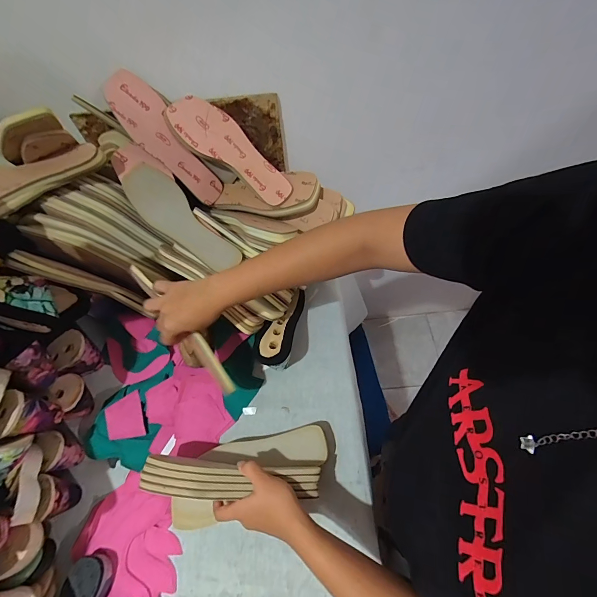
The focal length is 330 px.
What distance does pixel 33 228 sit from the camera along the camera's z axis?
51.4cm

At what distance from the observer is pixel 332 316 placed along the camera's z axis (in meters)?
0.642

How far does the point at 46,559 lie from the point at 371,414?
0.912 metres

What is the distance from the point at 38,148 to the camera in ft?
1.554

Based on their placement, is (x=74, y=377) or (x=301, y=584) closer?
(x=301, y=584)

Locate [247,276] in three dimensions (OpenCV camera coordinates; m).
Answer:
(-0.063, -0.027, 0.407)

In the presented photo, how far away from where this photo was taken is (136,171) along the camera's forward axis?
0.555 metres

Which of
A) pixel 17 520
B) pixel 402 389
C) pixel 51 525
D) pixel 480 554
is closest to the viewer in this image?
pixel 480 554

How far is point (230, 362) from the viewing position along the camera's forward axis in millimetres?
599

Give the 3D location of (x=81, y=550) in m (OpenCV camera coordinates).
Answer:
(-0.315, 0.365, 0.483)

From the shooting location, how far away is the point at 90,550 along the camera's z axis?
482 mm

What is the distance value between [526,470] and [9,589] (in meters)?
0.612

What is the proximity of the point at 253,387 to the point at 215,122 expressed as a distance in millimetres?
463

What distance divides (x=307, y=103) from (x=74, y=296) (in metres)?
0.527

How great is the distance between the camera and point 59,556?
0.477m

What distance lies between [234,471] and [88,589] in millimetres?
250

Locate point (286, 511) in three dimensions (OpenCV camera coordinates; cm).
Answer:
(-1.3, 24.9, 38.2)

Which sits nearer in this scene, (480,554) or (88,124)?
(480,554)

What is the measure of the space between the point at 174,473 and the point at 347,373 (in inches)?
12.44

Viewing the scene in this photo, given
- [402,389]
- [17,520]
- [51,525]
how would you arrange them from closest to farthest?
1. [17,520]
2. [51,525]
3. [402,389]

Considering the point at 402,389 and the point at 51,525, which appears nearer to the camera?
the point at 51,525

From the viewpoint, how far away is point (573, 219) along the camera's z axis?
20.1cm

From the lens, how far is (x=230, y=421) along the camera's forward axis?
0.564m
